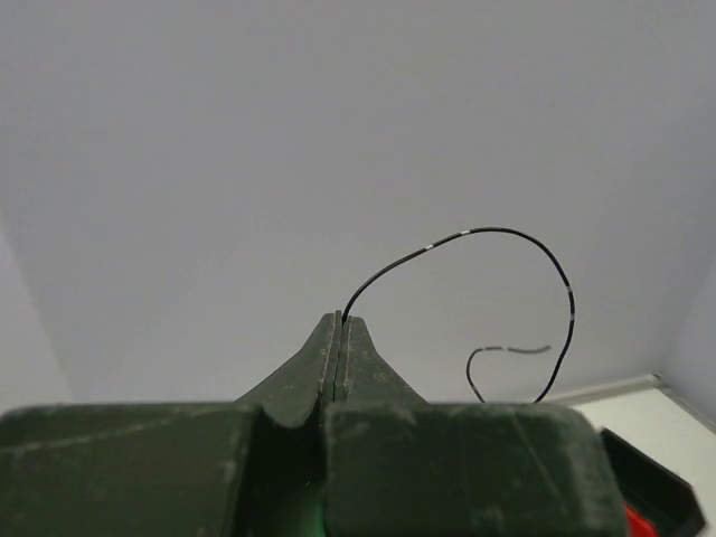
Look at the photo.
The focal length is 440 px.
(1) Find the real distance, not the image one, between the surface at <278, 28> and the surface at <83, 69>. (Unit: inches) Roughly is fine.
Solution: 8 in
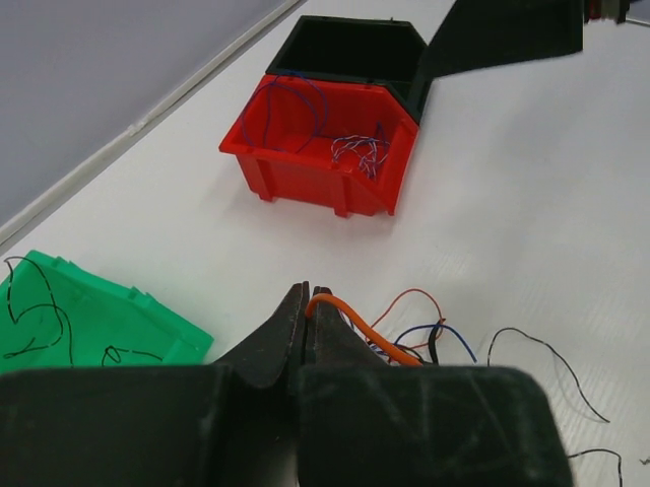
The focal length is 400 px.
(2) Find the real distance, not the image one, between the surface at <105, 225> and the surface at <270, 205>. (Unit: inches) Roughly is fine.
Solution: 8 in
